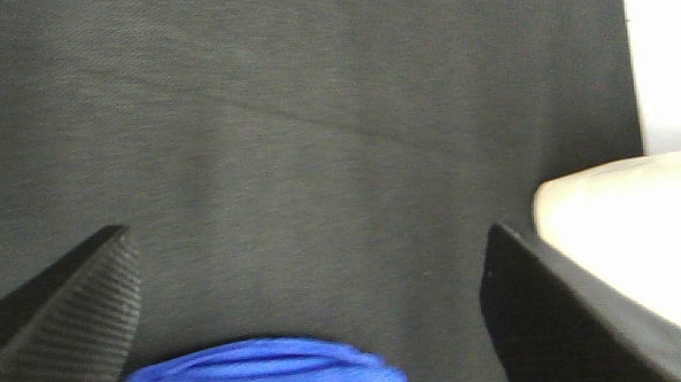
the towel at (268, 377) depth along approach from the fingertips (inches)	5
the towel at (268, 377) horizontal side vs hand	left
